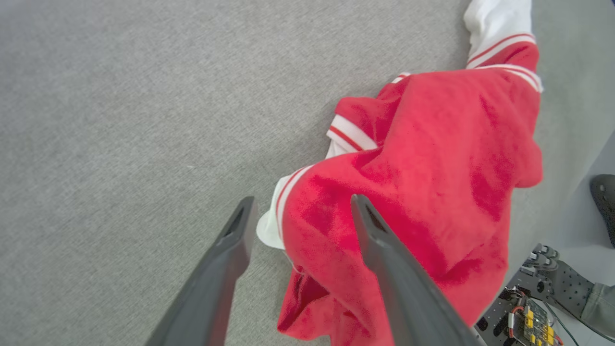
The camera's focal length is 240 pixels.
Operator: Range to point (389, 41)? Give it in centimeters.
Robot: 20.9 cm
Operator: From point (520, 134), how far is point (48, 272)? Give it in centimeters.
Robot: 32.2 cm
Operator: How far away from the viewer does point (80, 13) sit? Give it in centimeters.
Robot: 17.6 cm
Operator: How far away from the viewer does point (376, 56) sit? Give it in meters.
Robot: 0.205 m
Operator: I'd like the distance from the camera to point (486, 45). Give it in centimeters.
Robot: 20.2 cm
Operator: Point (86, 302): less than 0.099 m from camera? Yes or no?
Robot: no
